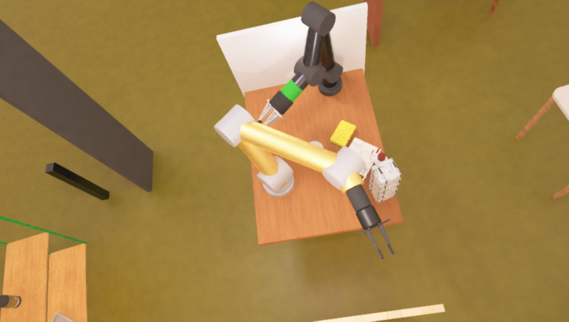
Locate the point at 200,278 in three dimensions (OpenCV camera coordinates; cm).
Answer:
(-48.2, 67.9, 211.6)

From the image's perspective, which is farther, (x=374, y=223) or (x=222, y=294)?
(x=222, y=294)

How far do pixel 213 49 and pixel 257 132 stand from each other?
6.038 ft

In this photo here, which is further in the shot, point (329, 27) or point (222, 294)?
point (222, 294)

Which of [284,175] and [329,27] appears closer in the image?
[329,27]

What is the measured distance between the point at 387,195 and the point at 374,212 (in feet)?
0.89

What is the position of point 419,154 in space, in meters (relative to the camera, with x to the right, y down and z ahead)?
(0.809, -0.038, 2.195)

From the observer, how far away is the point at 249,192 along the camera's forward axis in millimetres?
2280

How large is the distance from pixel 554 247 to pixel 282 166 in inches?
60.40

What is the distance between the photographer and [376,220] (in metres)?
1.11

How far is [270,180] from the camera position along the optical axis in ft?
4.49

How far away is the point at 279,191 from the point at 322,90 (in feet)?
1.63

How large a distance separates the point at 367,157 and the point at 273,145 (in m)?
0.47

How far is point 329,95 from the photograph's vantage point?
64.05 inches

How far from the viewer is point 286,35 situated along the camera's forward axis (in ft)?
4.67

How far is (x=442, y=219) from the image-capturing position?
2024 mm

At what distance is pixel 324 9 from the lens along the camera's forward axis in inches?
48.39

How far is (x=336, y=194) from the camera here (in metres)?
1.45

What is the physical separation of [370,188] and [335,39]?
615 millimetres

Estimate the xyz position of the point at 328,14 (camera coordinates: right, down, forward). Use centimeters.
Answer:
(14.5, -48.4, 121.0)

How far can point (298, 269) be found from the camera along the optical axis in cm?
204.6

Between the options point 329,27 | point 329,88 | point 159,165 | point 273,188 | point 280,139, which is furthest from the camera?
point 159,165

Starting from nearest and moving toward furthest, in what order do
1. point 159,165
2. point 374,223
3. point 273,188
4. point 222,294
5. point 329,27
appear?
point 374,223 → point 329,27 → point 273,188 → point 222,294 → point 159,165
